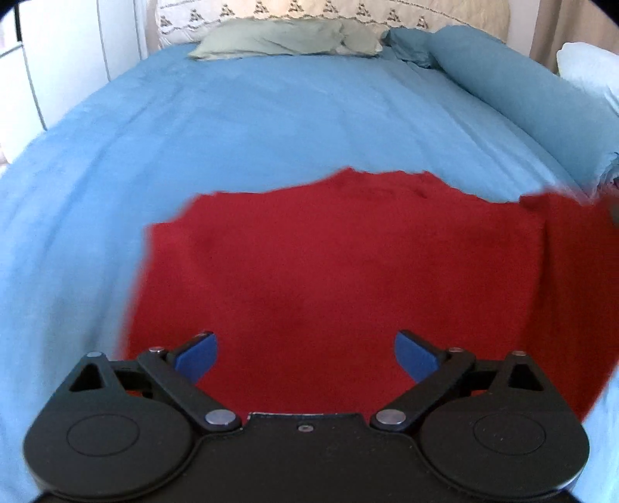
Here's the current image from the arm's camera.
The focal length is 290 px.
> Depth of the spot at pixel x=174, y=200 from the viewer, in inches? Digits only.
12
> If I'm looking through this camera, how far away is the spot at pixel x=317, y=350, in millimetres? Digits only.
196
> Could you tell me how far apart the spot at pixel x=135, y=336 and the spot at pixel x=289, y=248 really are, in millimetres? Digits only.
148
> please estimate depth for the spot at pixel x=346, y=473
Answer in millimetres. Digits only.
45
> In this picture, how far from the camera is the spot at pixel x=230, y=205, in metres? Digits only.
0.29
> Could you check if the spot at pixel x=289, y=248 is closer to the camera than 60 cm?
Yep.
